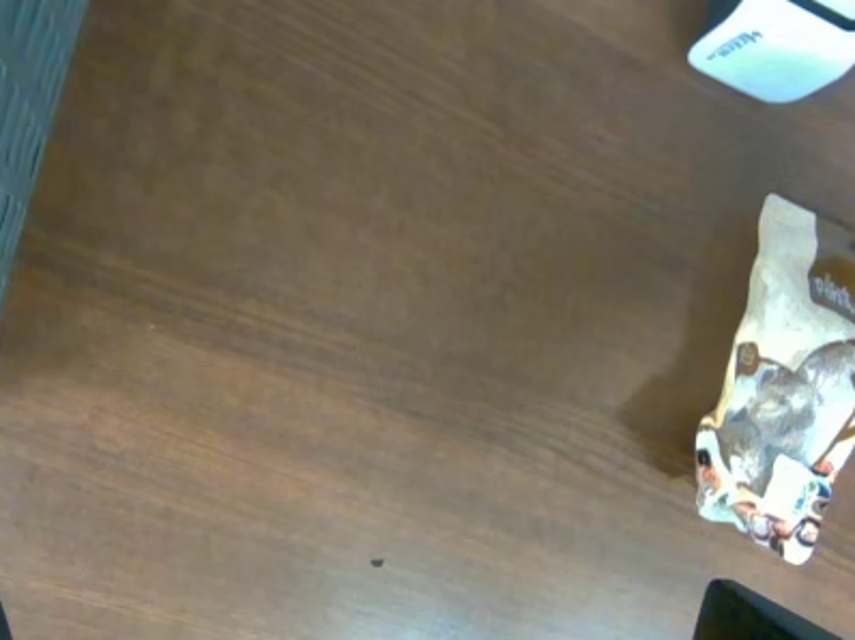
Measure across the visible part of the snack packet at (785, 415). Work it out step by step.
Real size ~ 22.4 cm
Endpoints: (750, 534), (842, 228)
Size in pixels = sqrt((842 - 750)**2 + (534 - 228)**2) = 320 px
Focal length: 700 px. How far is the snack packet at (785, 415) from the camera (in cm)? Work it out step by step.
Distance from the camera = focal length * real size / size in pixels = 700 * 22.4 / 320 = 49.0 cm
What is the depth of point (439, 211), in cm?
44.1
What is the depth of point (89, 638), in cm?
42.1
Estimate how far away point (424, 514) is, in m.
0.456
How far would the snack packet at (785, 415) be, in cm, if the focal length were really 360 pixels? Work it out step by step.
Distance from the camera = focal length * real size / size in pixels = 360 * 22.4 / 320 = 25.2 cm
